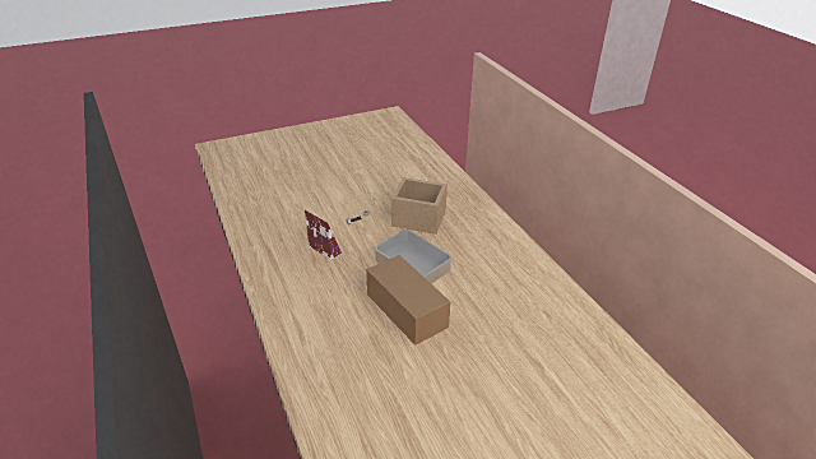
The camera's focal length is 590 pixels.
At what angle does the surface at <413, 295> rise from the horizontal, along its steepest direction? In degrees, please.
0°

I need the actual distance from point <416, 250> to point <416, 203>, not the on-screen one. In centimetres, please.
9.7cm

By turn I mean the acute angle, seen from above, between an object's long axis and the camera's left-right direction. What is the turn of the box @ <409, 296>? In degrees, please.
55°

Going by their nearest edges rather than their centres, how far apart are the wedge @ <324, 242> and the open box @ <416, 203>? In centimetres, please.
13.2cm

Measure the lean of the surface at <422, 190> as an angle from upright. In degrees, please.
0°

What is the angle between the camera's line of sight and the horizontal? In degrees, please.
37°

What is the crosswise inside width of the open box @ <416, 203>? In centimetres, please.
6.9cm

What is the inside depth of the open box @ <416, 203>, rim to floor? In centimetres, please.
6.3cm

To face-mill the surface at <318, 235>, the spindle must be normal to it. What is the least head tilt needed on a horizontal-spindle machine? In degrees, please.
0°

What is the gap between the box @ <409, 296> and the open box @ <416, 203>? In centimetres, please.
15.9cm

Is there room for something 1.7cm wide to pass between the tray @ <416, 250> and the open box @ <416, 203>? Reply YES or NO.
YES

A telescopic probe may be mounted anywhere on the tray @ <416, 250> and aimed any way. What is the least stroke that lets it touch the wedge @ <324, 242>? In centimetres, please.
7.1cm

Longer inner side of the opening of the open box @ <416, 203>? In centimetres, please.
8.1cm

